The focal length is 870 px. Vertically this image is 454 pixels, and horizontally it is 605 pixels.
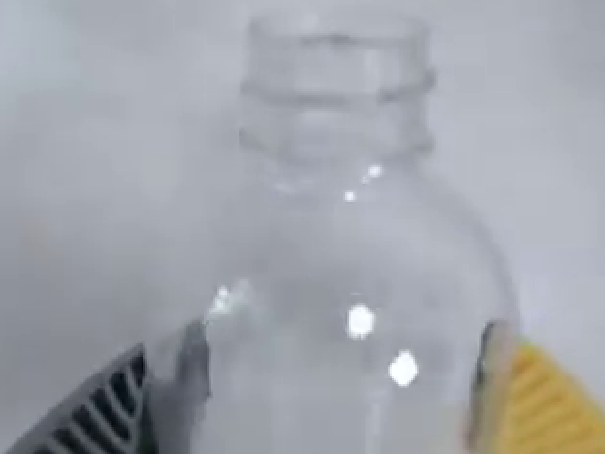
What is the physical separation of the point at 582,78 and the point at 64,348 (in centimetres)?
9.1

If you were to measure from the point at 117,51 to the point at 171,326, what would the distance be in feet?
0.149

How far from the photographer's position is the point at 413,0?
12.0 cm

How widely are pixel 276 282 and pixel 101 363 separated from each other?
3.3 centimetres

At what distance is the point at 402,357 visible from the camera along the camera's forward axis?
0.465ft

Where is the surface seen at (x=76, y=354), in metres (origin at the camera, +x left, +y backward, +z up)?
(0.037, -0.145, -0.021)

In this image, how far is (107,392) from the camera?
0.124 m

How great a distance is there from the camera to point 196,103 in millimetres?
126

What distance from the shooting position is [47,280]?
0.139m

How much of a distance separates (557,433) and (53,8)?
0.293ft

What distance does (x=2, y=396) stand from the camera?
0.487 ft

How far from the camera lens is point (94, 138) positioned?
0.420ft

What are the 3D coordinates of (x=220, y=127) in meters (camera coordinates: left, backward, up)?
(0.012, -0.128, 0.015)

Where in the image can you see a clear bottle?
[348,394]

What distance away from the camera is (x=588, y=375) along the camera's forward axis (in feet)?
0.483
